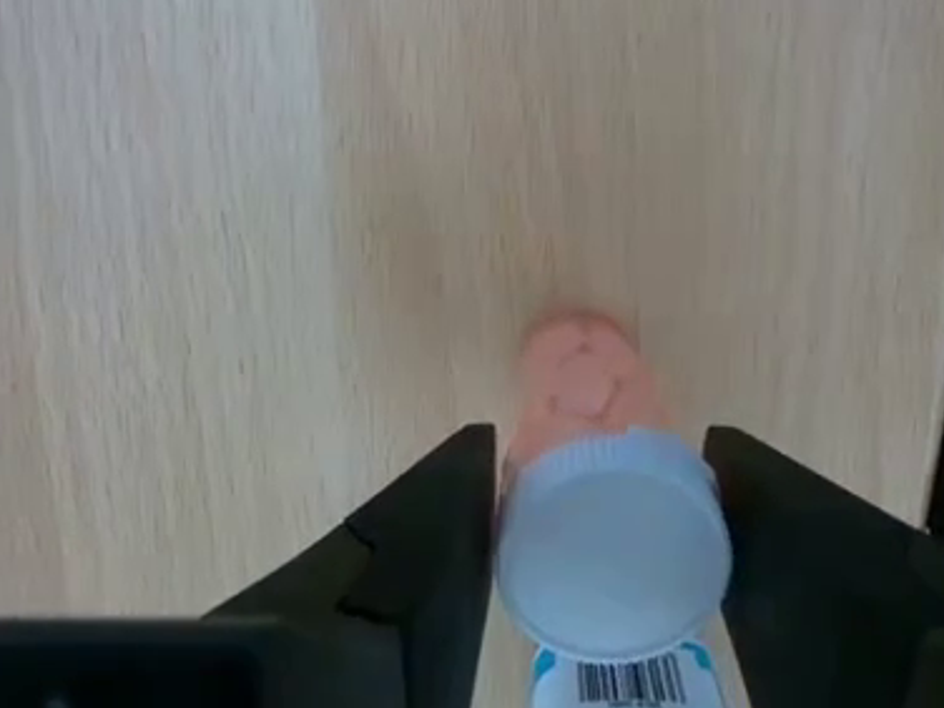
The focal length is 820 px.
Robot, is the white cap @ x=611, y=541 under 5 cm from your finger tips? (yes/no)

Yes

